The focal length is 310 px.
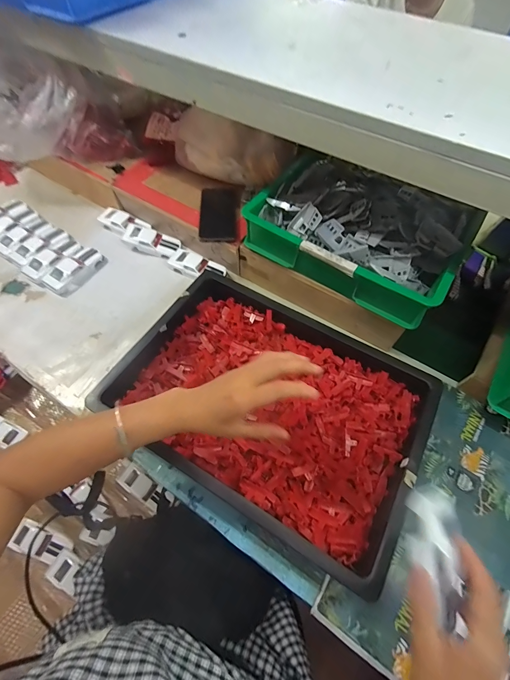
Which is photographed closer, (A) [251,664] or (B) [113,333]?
(A) [251,664]

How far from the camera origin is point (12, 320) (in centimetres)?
62.2

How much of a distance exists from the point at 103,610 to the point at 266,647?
234 mm

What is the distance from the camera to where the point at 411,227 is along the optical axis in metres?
0.534

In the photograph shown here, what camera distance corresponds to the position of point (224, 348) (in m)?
0.560

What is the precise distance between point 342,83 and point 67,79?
2.078 ft

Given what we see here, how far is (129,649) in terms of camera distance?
25.9 centimetres

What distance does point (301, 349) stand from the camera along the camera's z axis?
0.551 m

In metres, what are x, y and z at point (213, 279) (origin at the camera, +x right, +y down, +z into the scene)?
(-0.078, -0.114, 0.587)

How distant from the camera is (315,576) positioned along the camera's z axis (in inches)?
16.82

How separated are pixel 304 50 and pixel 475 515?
29.09 inches

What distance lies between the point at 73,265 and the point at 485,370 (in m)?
0.824

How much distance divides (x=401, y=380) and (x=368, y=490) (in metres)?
0.177

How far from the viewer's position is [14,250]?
69.5 centimetres

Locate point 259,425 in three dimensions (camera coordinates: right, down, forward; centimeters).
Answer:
(0.5, 9.7, 35.6)

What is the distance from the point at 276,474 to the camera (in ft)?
1.461

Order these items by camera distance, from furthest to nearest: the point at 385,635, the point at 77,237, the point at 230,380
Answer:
the point at 77,237 > the point at 385,635 > the point at 230,380

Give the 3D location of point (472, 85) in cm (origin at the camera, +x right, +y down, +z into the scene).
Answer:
(29.1, -34.1, 41.9)

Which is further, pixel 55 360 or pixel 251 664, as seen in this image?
pixel 55 360

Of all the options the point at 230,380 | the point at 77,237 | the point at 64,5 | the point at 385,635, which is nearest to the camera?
the point at 230,380

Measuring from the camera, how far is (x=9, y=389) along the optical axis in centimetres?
76.6

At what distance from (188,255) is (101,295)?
0.206 metres

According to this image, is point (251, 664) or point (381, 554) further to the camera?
point (251, 664)
